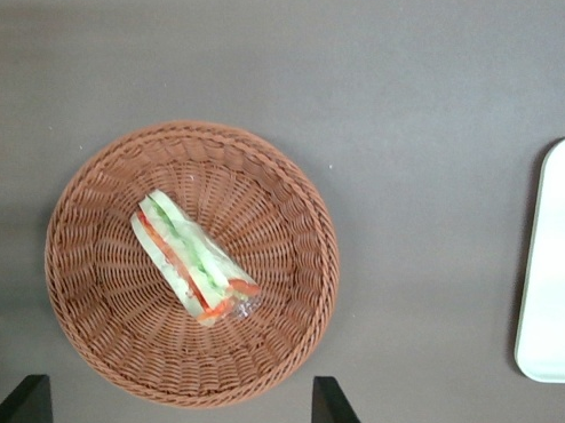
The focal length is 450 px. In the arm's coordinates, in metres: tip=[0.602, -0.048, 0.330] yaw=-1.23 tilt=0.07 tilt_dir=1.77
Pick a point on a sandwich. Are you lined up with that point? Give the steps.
Sandwich: at (193, 260)
Spot straight below the gripper: (221, 258)
Gap right in the picture ≈ -0.023 m
Gap up in the picture ≈ 0.000 m
Picture right, in the arm's axes = (cos(yaw), sin(yaw)) = (cos(-1.23), sin(-1.23)) = (0.334, -0.942)
Picture up, in the arm's axes = (-sin(yaw), cos(yaw)) = (0.942, 0.334)
Move = gap right × picture right + gap up × picture up = -0.023 × (0.334, -0.942) + 0.000 × (0.942, 0.334) = (-0.008, 0.022) m
New position = tip + move = (0.602, -0.048) + (-0.008, 0.022) = (0.594, -0.026) m
Distance to move = √((-0.008)² + 0.022²) = 0.023 m
Lined up (within 0.02 m)? 0.023 ≥ 0.02, so no
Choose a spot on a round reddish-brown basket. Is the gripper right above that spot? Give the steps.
Round reddish-brown basket: at (101, 337)
Spot straight below the gripper: (221, 258)
Gap right in the picture ≈ -0.135 m
Gap up in the picture ≈ -0.100 m
Picture right, in the arm's axes = (cos(yaw), sin(yaw)) = (cos(-1.23), sin(-1.23)) = (0.334, -0.942)
Picture up, in the arm's axes = (-sin(yaw), cos(yaw)) = (0.942, 0.334)
Move = gap right × picture right + gap up × picture up = -0.135 × (0.334, -0.942) + (-0.100) × (0.942, 0.334) = (-0.139, 0.094) m
New position = tip + move = (0.602, -0.048) + (-0.139, 0.094) = (0.463, 0.046) m
Distance to move = √((-0.139)² + 0.094²) = 0.168 m
Lined up (within 0.02 m)? 0.168 ≥ 0.02, so no
